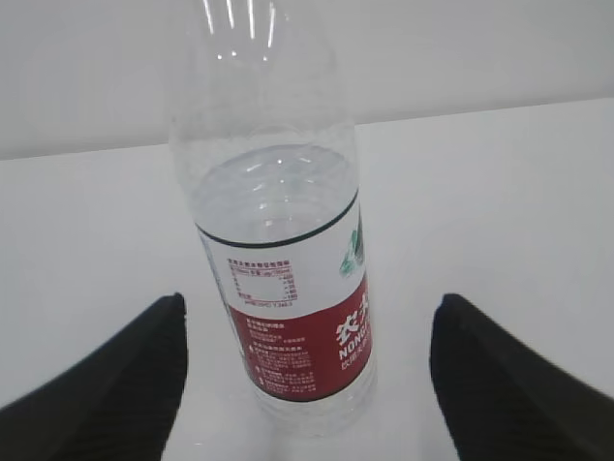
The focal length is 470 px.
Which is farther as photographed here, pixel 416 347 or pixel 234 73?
pixel 234 73

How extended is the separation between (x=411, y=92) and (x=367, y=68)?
50 mm

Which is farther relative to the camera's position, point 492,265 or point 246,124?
point 246,124

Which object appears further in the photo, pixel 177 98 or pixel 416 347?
pixel 177 98

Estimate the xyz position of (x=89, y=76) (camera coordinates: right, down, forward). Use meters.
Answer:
(-0.209, -0.148, 0.457)

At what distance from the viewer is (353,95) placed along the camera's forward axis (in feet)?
1.513

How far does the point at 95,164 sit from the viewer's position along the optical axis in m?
0.479

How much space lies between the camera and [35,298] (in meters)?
0.337

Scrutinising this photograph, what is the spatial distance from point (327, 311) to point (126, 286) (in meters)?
0.204

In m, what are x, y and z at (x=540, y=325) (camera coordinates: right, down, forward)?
(0.129, 0.052, 0.265)

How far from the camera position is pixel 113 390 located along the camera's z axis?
0.078 m

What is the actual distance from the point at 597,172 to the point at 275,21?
29.1 centimetres

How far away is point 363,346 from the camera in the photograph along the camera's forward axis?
213mm

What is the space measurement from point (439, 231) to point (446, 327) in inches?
9.39

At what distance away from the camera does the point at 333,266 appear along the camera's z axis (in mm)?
170

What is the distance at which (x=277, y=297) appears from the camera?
0.561 feet

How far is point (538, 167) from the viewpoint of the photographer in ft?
1.242

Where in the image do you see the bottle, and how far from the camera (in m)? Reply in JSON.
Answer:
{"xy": [290, 290], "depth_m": 0.169}
